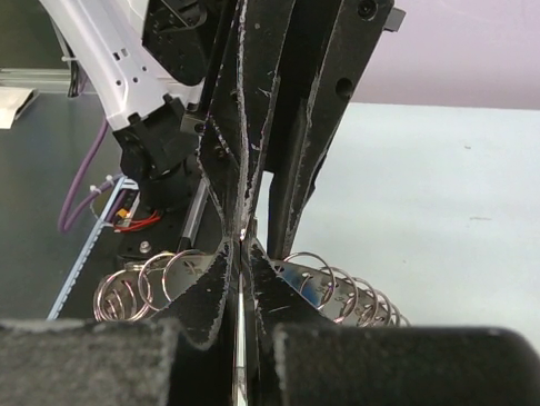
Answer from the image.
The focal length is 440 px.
Of the surface at column 350, row 379 and the surface at column 49, row 221, the one farther from the camera is the surface at column 49, row 221.
Seen from the camera, the surface at column 527, row 219 lies at a depth of 54.5 cm.
From the viewpoint of this photo, the surface at column 386, row 190 is 58.6 cm away.
From the lens, the surface at column 230, row 61 is about 20.2 cm away.
The camera sees the surface at column 78, row 105 at a depth of 74.9 cm.
From where the picture was taken, the surface at column 250, row 97 is about 17.9 cm away.
distance from the surface at column 527, row 219 to the surface at column 230, row 61 is roughly 48.6 cm
